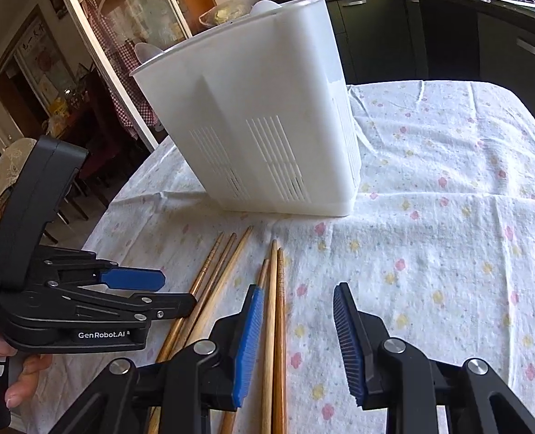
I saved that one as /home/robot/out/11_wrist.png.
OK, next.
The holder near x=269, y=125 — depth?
Roughly 0.17 m
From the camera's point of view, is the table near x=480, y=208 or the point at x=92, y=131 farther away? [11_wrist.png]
The point at x=92, y=131
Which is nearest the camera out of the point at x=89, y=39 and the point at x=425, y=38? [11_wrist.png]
The point at x=89, y=39
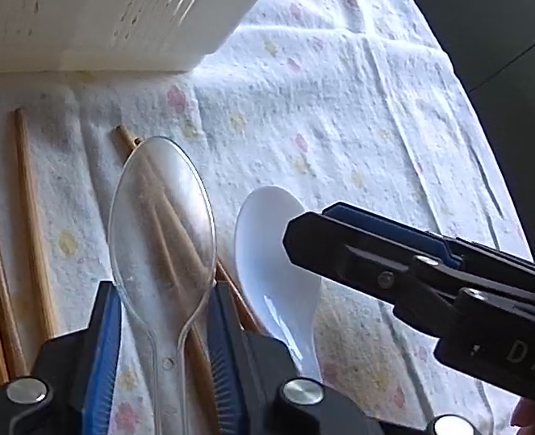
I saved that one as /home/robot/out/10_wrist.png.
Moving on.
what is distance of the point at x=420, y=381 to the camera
Roughly 0.22 m
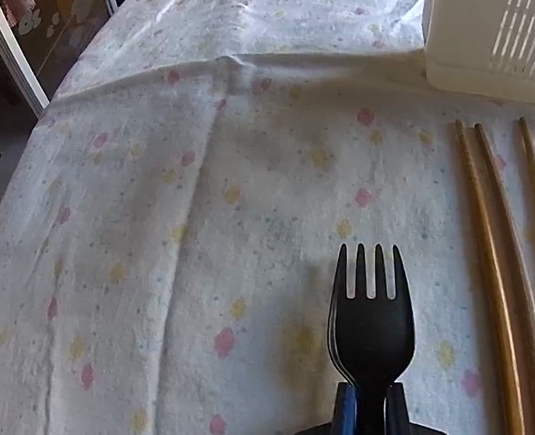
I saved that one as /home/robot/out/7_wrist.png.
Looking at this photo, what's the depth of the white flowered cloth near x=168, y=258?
Roughly 0.17 m
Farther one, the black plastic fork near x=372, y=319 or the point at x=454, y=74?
The point at x=454, y=74
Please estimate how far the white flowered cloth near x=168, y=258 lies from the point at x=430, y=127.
Roughly 0.13 m
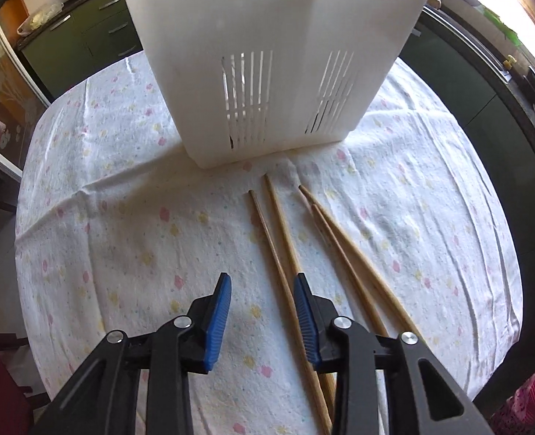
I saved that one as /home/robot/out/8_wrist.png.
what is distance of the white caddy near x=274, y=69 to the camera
Roughly 0.09 m
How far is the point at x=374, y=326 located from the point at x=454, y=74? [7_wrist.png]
Roughly 0.14 m
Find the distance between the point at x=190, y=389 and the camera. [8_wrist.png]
Roughly 0.12 m
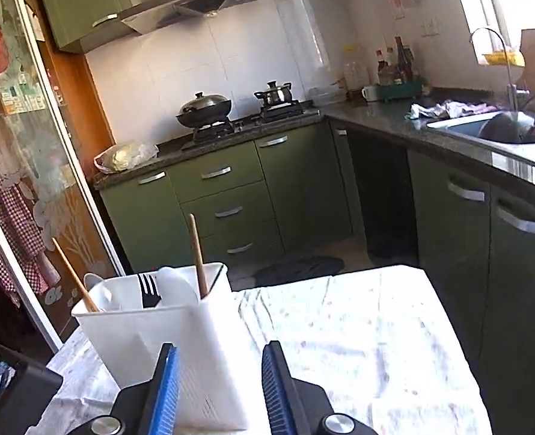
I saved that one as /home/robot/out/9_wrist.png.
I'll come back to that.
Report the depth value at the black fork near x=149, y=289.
Roughly 0.34 m
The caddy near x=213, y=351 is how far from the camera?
Roughly 0.28 m
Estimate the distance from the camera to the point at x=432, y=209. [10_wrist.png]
Roughly 0.27 m
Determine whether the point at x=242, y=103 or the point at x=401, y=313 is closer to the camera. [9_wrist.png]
The point at x=401, y=313
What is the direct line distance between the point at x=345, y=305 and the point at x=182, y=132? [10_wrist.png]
Roughly 0.10 m
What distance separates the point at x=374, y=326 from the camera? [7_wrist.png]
Roughly 0.12 m
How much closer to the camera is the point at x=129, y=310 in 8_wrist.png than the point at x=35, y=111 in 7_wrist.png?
0.83 m
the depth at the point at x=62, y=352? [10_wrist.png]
Roughly 0.09 m
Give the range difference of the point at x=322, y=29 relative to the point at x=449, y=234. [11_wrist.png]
Roughly -0.04 m
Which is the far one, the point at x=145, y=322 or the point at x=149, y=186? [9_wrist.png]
The point at x=149, y=186
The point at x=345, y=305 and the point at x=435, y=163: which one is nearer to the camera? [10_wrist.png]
The point at x=345, y=305
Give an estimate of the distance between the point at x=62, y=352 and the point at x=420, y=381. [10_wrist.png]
Roughly 0.18 m
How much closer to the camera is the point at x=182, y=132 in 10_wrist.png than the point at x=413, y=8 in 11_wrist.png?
0.84 m
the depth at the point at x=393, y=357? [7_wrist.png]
Roughly 0.12 m
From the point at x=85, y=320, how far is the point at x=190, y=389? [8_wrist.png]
Roughly 0.10 m
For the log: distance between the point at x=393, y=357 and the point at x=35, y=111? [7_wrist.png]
Roughly 1.12 m
